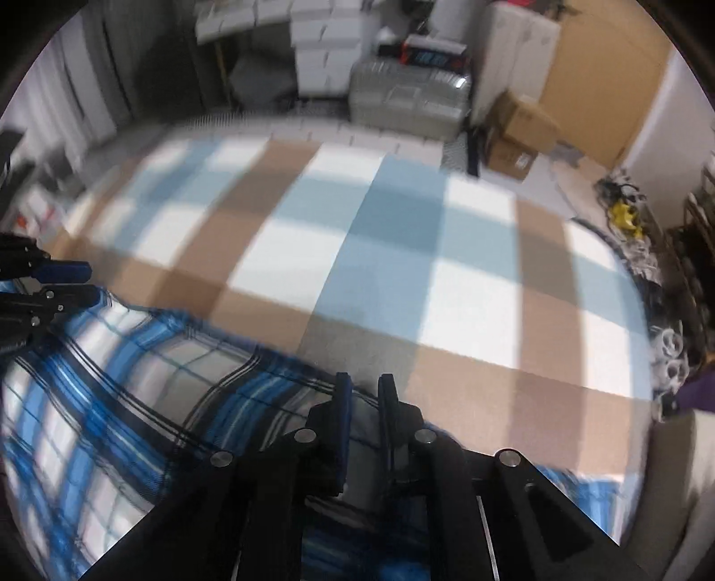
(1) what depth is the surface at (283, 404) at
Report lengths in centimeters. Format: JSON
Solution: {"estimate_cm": 12.9}
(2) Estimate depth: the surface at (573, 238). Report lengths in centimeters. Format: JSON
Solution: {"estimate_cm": 21.2}
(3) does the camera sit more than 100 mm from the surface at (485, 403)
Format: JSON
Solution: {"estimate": true}
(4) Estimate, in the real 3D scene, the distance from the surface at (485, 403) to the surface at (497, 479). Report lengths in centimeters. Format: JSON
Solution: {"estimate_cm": 8.3}
